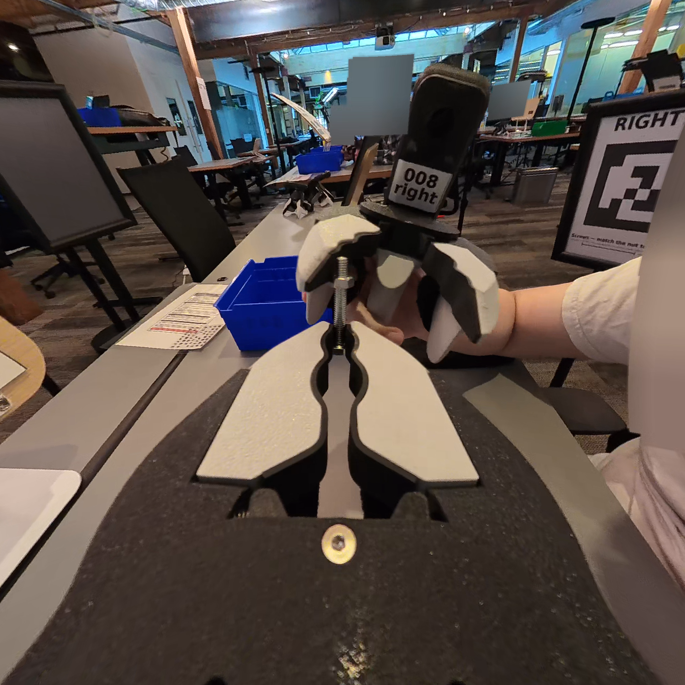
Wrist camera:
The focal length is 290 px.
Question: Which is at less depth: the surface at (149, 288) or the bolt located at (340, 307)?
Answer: the bolt located at (340, 307)

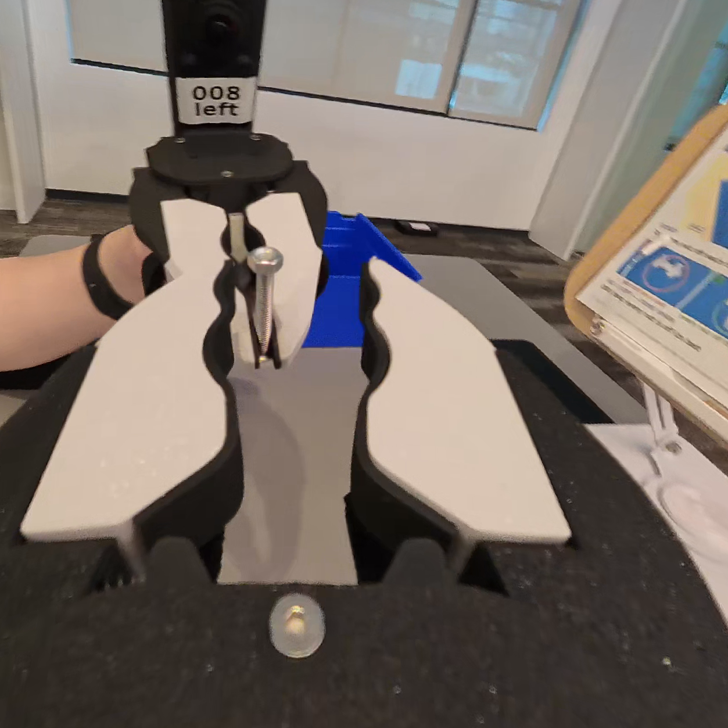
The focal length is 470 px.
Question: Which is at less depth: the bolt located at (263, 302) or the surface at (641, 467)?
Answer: the bolt located at (263, 302)

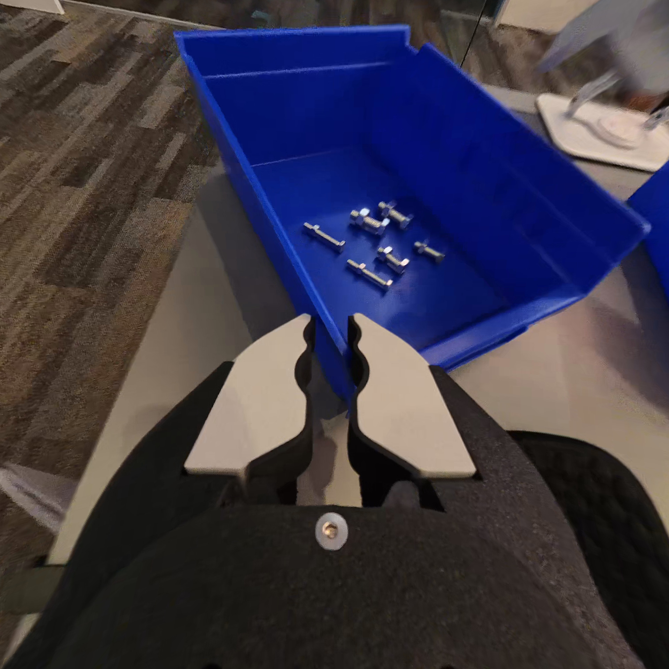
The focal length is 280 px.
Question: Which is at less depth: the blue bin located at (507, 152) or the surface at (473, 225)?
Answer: the blue bin located at (507, 152)

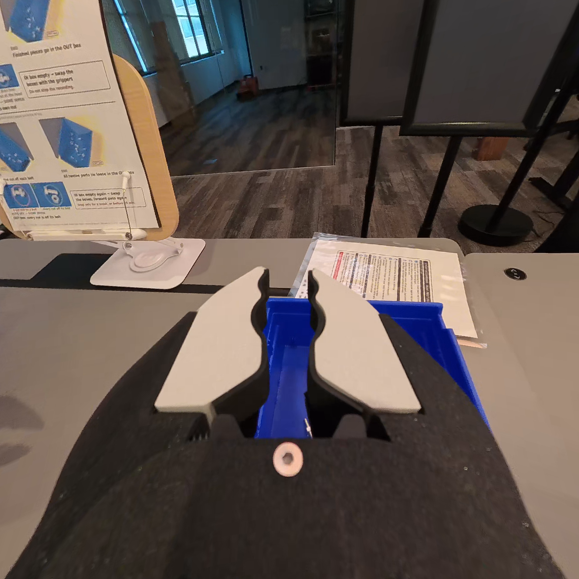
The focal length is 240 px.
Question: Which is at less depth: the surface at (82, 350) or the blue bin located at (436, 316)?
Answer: the blue bin located at (436, 316)

